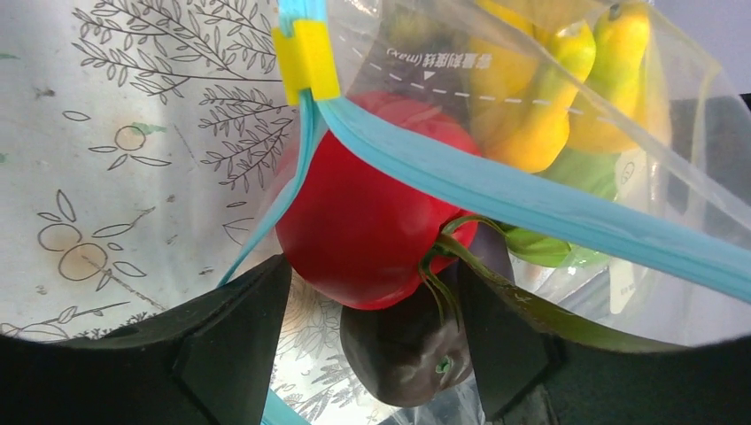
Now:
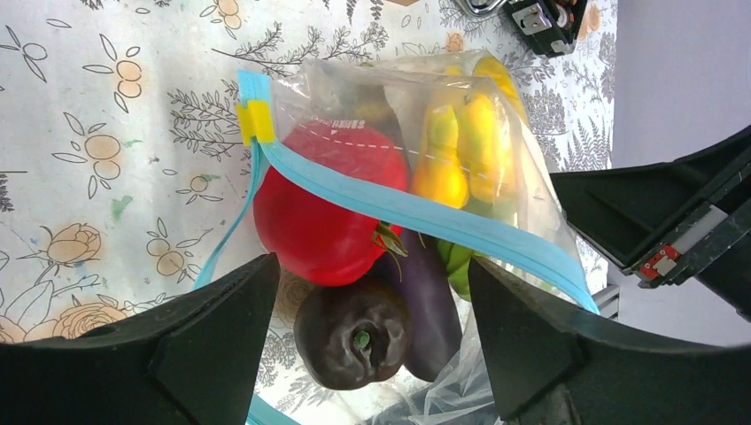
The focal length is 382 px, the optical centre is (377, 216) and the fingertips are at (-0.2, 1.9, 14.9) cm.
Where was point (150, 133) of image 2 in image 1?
[34, 45]
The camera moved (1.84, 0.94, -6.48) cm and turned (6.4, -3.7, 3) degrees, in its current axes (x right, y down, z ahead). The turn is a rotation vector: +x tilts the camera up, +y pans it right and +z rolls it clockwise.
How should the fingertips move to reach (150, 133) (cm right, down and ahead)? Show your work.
Same point in image 1: (34, 45)
Lens distortion: small
With the camera's turn undone = (34, 45) rotated by (-6.4, 3.7, -3) degrees = (81, 117)
Disparity in x = 81 − 150 = -69 px
Pixels from centre = 81 − 377 = -296 px
Depth = (focal length × move right − pixels from centre × move ahead) ÷ disparity = (382 × 1.84 − (-296) × (-6.48)) ÷ (-69) = (702.88 − 1918.08) ÷ (-69) = -1215.2 ÷ (-69) = 17.6 cm
Right of the camera ≈ -10.6 cm
Down from the camera ≈ -3.9 cm
Offset = (right, down, depth) − fingertips = (-10.6, -3.9, 17.6) − (-0.2, 1.9, 14.9) = (-10.4, -5.8, 2.7) cm
If I closed now, would that point be between the fingertips? no
